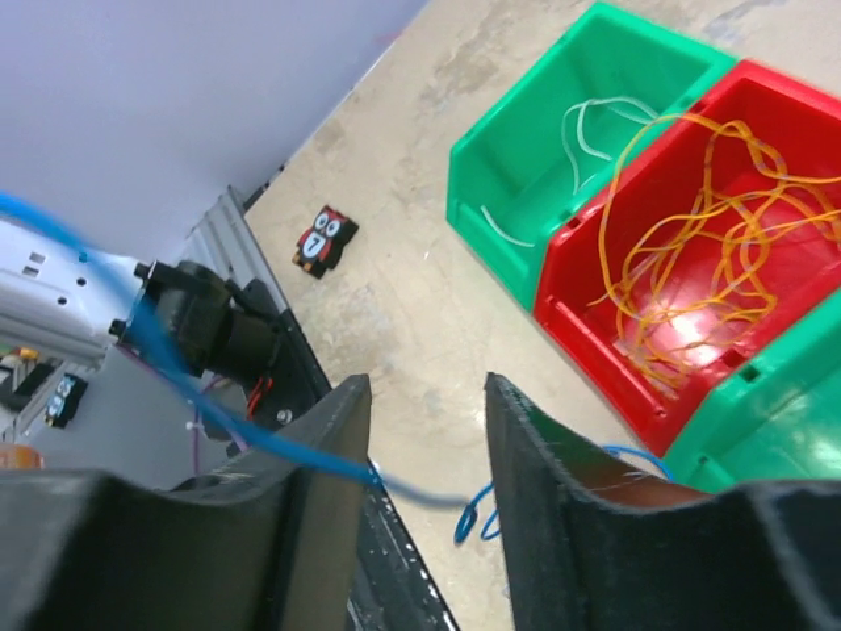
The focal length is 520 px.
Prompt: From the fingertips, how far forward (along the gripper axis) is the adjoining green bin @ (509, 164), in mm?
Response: about 265 millimeters

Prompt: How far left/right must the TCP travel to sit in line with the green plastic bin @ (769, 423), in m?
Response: 0.18 meters right

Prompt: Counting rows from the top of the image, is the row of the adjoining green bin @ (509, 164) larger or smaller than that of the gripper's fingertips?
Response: smaller

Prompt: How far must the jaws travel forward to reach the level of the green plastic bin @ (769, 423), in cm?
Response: about 5 centimeters

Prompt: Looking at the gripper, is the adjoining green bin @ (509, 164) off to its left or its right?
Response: right

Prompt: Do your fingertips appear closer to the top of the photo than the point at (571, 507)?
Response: yes

